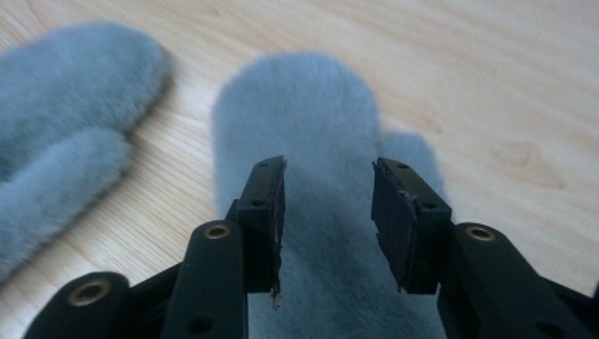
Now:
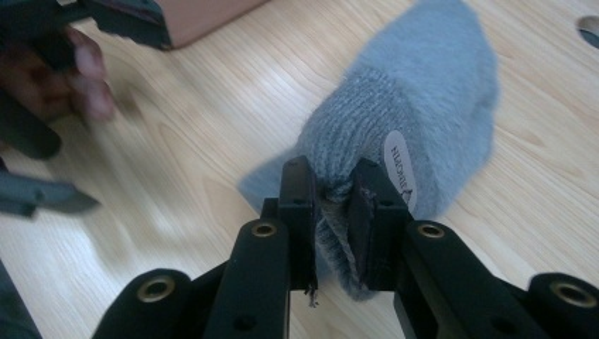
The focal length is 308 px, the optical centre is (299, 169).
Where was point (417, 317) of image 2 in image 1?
on the gripper
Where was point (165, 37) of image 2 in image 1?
moved
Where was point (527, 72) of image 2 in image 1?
[236, 28]
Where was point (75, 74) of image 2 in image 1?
out of view
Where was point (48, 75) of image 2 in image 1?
out of view
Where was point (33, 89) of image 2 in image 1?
out of view
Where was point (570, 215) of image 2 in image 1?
hidden
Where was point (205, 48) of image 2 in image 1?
out of view
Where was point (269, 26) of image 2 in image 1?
out of view
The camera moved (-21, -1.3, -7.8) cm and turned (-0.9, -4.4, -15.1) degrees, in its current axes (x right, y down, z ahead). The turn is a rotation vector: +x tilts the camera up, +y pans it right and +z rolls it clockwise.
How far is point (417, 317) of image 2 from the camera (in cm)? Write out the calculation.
Same point in image 1: it moves with the camera, so can't triangulate
Depth by eye ≈ 6.5 cm
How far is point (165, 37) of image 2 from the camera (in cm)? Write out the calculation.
Same point in image 1: it moved, so can't triangulate
Depth by eye ≈ 16.7 cm
